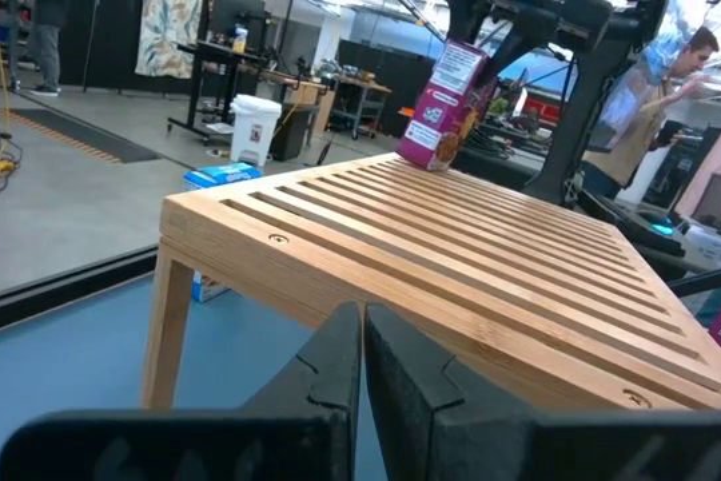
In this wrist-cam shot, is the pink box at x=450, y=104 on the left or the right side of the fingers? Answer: Right!
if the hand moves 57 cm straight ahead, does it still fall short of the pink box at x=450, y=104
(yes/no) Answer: no
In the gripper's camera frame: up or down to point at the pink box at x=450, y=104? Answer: Go up to aim at the pink box at x=450, y=104.
